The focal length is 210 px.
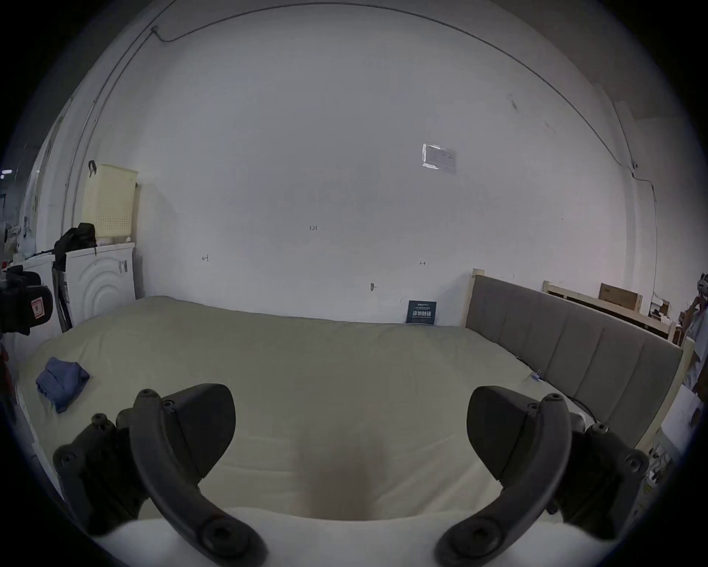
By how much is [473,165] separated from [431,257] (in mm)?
668

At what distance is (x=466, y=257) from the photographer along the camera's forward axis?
44.77 inches

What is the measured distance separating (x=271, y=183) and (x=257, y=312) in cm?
70.4

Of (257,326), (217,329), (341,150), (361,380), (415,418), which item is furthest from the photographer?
(341,150)

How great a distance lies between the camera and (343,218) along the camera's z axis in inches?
40.98

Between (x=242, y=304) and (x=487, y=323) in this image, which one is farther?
(x=242, y=304)

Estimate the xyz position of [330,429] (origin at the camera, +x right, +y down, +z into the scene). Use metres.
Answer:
(-0.051, 0.312, 0.379)

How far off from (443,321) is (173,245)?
1747 mm

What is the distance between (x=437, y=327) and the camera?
3.476 feet

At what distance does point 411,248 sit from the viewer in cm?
110.1

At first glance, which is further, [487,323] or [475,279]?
[475,279]

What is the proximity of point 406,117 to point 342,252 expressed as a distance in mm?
902

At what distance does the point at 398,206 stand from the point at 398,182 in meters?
0.135

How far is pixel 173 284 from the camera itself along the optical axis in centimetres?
100.8

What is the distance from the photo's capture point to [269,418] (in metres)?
0.379

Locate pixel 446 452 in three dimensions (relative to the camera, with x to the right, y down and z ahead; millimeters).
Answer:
(193, 350, 316)

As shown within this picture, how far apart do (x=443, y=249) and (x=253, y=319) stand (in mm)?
1083

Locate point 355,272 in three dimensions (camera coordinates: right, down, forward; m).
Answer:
(0.006, -0.058, 1.099)

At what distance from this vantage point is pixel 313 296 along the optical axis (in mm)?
1100

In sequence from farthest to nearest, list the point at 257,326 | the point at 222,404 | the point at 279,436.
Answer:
the point at 257,326 > the point at 279,436 > the point at 222,404

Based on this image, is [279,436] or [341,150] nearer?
[279,436]

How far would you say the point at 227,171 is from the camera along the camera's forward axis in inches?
36.33

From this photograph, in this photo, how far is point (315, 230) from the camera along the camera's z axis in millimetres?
1039
